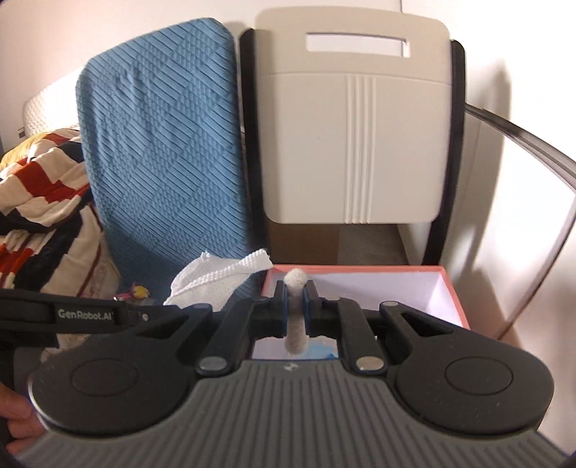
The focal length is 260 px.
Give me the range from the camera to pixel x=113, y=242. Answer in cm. 51.1 cm
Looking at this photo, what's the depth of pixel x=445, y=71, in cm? 31.3 cm
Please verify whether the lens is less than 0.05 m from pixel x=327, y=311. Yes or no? No
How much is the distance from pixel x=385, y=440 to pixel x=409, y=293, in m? 0.472 m
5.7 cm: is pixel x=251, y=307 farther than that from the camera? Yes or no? Yes
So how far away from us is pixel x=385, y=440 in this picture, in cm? 3.3 cm
